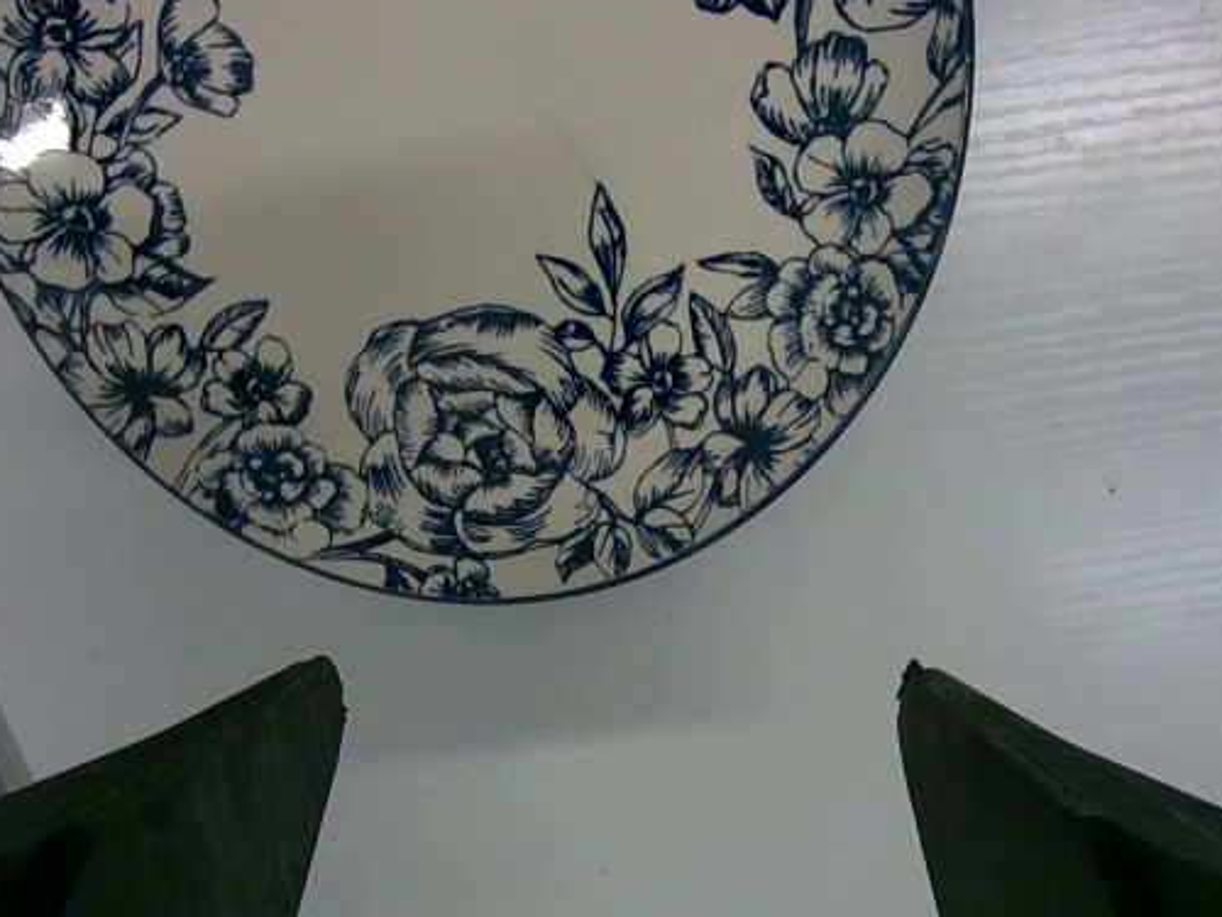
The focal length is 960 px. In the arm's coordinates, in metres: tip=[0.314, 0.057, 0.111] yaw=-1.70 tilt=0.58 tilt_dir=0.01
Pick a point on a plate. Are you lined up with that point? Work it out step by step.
Plate: at (475, 287)
Where the gripper would land: (663, 542)
Gap right in the picture ≈ -0.045 m
Gap up in the picture ≈ 0.059 m
Picture right, in the arm's axes = (cos(yaw), sin(yaw)) = (cos(-1.70), sin(-1.70)) = (-0.129, -0.992)
Picture up, in the arm's axes = (-sin(yaw), cos(yaw)) = (0.992, -0.129)
Move = gap right × picture right + gap up × picture up = -0.045 × (-0.129, -0.992) + 0.059 × (0.992, -0.129) = (0.064, 0.037) m
New position = tip + move = (0.314, 0.057) + (0.064, 0.037) = (0.378, 0.094) m
Length of the move = √(0.064² + 0.037²) = 0.074 m
Lined up (within 0.02 m)? 0.074 ≥ 0.02, so no
